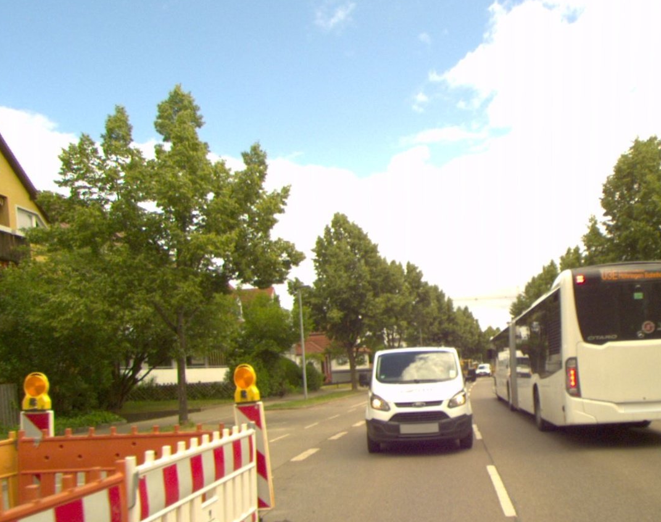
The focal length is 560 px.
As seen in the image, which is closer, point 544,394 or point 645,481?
point 645,481

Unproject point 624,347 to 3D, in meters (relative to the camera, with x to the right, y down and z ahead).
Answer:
(4.31, 1.18, 7.48)

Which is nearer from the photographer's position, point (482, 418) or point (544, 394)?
point (544, 394)

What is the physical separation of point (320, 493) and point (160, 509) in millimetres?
4388

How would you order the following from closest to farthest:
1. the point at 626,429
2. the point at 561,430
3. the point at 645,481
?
1. the point at 645,481
2. the point at 626,429
3. the point at 561,430

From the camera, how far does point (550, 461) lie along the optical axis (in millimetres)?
8489

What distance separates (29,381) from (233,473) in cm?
1540

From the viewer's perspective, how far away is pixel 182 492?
3.89m

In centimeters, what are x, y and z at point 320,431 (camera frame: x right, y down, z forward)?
(-23, 474, 1561)

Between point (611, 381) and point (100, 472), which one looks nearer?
point (100, 472)

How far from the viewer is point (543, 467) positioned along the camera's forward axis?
26.1ft

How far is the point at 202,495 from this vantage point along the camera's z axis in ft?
13.4

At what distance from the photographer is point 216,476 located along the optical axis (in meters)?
4.40

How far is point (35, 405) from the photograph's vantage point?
18.3m

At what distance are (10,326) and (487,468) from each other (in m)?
15.3

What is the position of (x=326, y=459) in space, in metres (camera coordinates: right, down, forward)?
(-0.04, 3.71, 10.35)

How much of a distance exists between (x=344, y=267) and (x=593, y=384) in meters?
31.5

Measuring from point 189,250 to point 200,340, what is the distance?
991 centimetres

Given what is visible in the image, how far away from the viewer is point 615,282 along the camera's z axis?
772 cm

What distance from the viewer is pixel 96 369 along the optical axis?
19168 millimetres

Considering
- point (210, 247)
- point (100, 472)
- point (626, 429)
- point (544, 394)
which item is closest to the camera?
point (100, 472)

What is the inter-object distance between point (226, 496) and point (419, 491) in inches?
133

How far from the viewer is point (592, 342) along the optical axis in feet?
24.9
